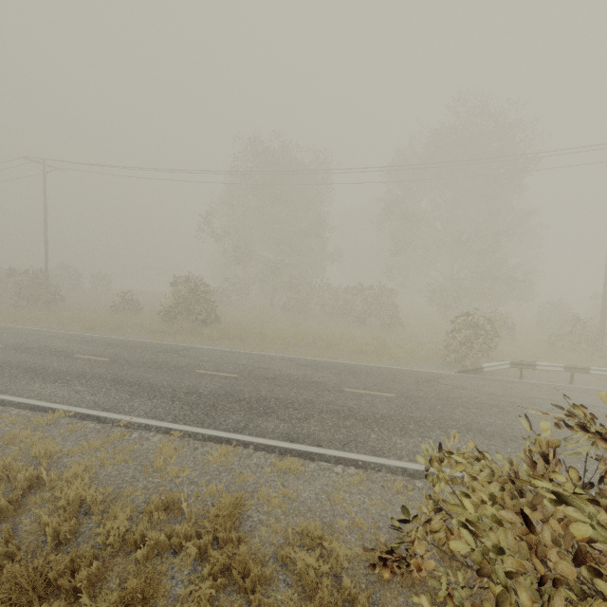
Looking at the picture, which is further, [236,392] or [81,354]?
[81,354]

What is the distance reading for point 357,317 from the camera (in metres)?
22.6

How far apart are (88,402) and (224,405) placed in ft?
13.5

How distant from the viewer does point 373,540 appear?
5.18 metres

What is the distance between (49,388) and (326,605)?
10.7 m

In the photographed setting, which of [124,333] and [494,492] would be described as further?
[124,333]

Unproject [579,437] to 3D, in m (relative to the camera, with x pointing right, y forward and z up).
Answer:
(7.51, 8.27, -3.66)

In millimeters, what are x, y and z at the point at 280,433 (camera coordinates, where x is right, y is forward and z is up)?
(-611, 7984, -3431)

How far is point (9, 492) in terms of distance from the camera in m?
5.87

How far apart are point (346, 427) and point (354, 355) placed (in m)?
8.00

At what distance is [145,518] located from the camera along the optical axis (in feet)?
17.7

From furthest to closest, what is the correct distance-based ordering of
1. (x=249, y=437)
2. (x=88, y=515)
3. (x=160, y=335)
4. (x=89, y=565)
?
(x=160, y=335)
(x=249, y=437)
(x=88, y=515)
(x=89, y=565)

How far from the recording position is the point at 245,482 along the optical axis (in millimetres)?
6418

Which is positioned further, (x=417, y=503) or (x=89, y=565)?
(x=417, y=503)

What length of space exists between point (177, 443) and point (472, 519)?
23.0 ft

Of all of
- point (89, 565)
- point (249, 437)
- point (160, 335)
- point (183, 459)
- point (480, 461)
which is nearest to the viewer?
point (480, 461)

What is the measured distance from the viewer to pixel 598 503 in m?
2.00

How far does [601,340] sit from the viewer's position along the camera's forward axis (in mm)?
16828

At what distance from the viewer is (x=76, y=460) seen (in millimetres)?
6871

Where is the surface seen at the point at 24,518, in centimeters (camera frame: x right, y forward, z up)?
(-490, 533, -377)

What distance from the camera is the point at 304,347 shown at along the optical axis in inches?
677

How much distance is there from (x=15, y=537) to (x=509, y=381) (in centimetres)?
1538

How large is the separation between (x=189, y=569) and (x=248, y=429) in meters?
3.64
